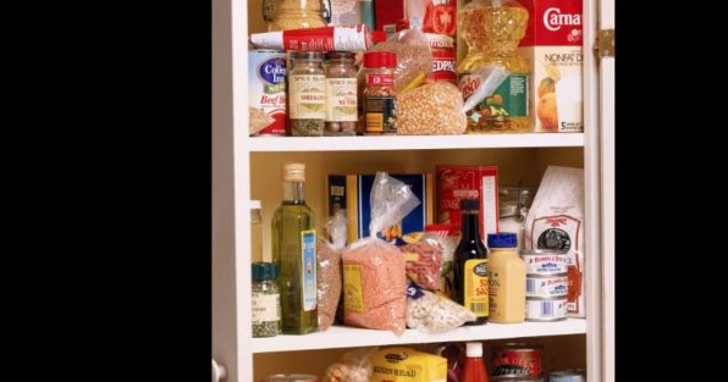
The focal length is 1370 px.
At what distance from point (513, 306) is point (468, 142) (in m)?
0.38

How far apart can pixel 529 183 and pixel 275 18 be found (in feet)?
2.50

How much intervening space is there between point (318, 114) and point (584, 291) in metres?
0.73

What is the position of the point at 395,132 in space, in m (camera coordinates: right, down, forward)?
(0.07, -0.13, 2.91)

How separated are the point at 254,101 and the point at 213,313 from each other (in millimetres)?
472

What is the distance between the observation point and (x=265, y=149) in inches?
109

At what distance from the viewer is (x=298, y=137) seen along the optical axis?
111 inches

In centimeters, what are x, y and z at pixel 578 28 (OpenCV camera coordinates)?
(48, -36, 302)

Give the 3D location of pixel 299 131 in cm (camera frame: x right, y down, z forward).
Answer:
(-13, -12, 284)

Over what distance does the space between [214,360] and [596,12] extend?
1124 millimetres

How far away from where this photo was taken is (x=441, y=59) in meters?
3.11

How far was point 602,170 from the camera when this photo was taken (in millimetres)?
2991

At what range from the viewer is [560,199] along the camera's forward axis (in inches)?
122

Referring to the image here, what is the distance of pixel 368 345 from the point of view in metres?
2.96

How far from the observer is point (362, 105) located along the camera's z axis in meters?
2.96

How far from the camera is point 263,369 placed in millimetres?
3184

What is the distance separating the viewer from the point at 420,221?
3138mm

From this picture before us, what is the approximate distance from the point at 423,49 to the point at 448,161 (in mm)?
377
